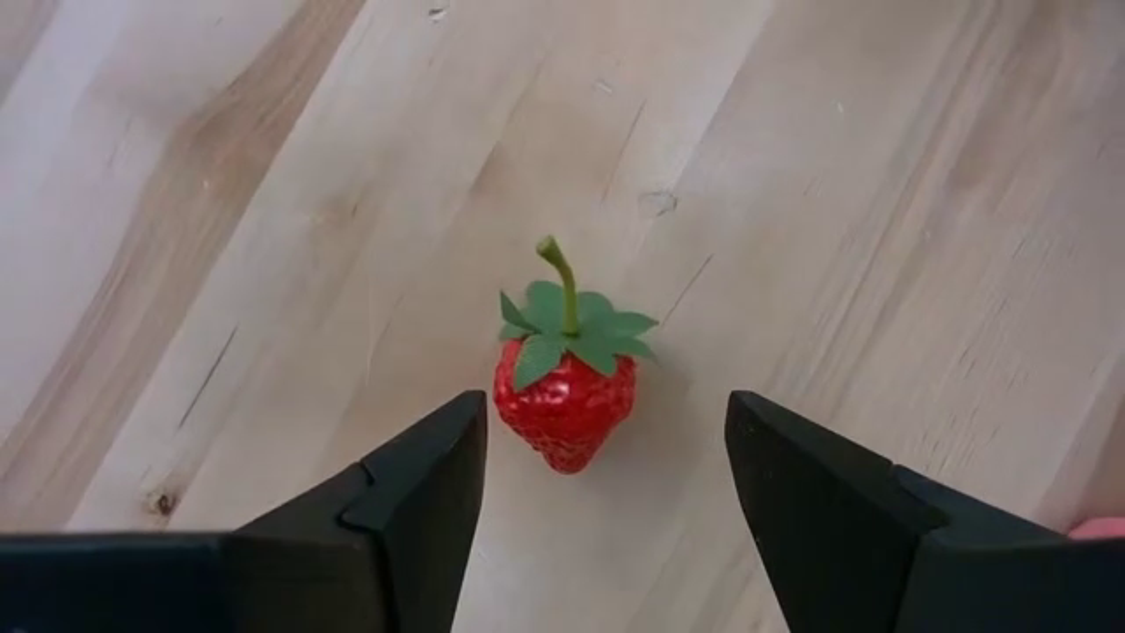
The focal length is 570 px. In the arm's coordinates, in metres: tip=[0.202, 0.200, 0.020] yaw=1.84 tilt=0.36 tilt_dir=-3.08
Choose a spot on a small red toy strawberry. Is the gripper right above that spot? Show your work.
Small red toy strawberry: at (565, 385)
Going straight down, the gripper lands at: (611, 412)
Offset right in the picture ≈ -0.010 m
Offset up in the picture ≈ 0.006 m
Picture right, in the arm's axes = (cos(yaw), sin(yaw)) = (cos(1.84), sin(1.84)) = (-0.266, 0.964)
Picture up, in the arm's axes = (-sin(yaw), cos(yaw)) = (-0.964, -0.266)
Move = offset right * picture right + offset up * picture up = -0.010 * (-0.266, 0.964) + 0.006 * (-0.964, -0.266) = (-0.003, -0.011) m
Goal = tip + move = (0.202, 0.200) + (-0.003, -0.011) = (0.199, 0.189) m
Length of the move = sqrt((-0.003)^2 + (-0.011)^2) = 0.011 m
Lined up (within 0.02 m)? 0.011 < 0.02, so yes
